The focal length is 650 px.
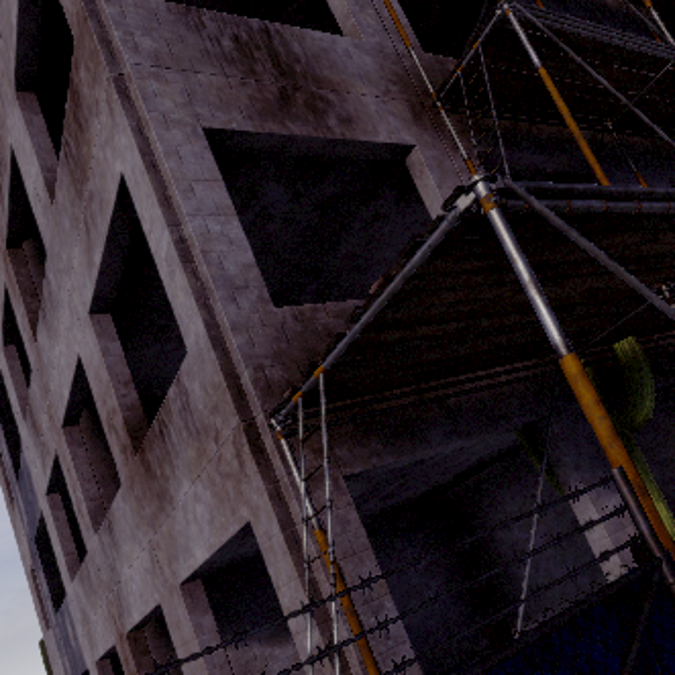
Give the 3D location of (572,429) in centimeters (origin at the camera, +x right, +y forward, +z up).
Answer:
(283, 750, -112)

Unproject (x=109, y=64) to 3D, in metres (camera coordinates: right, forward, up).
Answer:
(-2.30, 7.49, 2.75)

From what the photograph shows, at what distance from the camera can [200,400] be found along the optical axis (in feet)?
21.8

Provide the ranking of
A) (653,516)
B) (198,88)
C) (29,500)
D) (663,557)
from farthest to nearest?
(29,500), (198,88), (653,516), (663,557)

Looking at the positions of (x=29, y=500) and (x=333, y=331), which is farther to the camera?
(x=29, y=500)

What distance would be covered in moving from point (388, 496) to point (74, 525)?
39.0 feet

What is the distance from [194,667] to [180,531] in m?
1.98

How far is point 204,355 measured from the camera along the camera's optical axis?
20.9 ft

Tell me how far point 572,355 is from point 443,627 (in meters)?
13.1

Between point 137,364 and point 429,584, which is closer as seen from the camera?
point 137,364

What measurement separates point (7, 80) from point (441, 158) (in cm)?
712

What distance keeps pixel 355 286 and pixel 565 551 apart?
702cm

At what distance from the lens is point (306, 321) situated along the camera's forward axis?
664 centimetres

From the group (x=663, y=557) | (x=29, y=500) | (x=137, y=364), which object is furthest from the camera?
(x=29, y=500)

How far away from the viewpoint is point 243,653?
12.2 metres

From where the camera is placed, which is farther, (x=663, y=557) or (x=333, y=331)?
(x=333, y=331)

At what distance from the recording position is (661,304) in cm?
348

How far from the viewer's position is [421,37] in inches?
543

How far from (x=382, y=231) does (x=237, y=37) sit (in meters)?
4.12

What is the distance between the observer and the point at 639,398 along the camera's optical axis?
785 cm

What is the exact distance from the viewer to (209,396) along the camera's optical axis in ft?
21.1

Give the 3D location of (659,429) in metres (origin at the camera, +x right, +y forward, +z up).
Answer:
(5.70, 10.83, -1.63)

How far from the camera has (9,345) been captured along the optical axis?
57.1 feet
